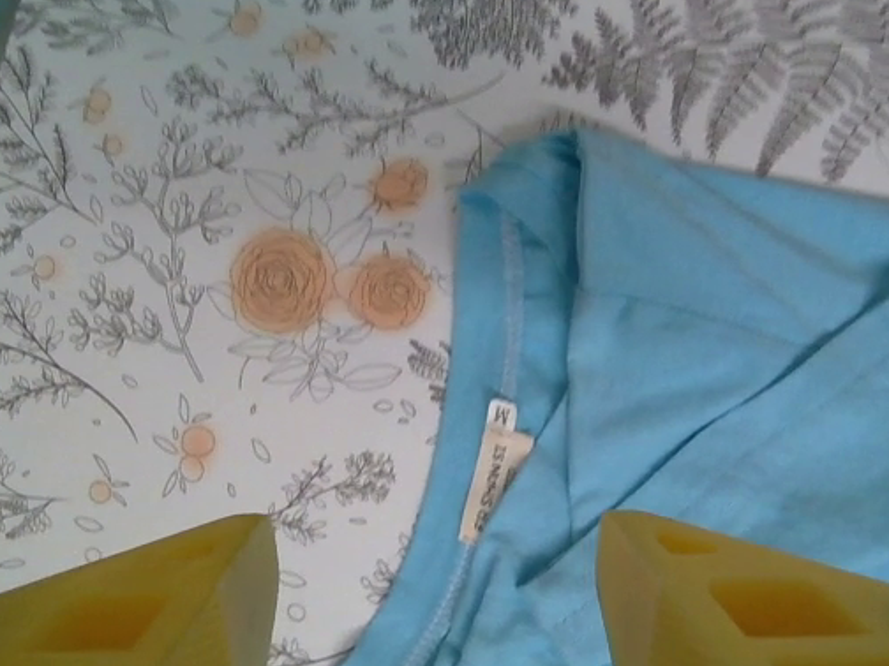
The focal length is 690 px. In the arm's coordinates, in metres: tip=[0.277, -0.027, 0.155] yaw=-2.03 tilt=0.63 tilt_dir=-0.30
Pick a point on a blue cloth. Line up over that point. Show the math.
Blue cloth: at (732, 353)
Where the gripper would land: (484, 461)
Gap right in the picture: about 0.082 m
Gap up in the picture: about 0.034 m
Picture right, in the arm's axes = (cos(yaw), sin(yaw)) = (cos(-2.03), sin(-2.03)) = (-0.443, -0.896)
Picture up, in the arm's axes = (-sin(yaw), cos(yaw)) = (0.896, -0.443)
Move = gap right * picture right + gap up * picture up = 0.082 * (-0.443, -0.896) + 0.034 * (0.896, -0.443) = (-0.006, -0.089) m
New position = tip + move = (0.277, -0.027) + (-0.006, -0.089) = (0.271, -0.116) m
Length of the move = sqrt((-0.006)^2 + (-0.089)^2) = 0.089 m
Lined up before the move (within 0.02 m)? 0.089 >= 0.02, so no
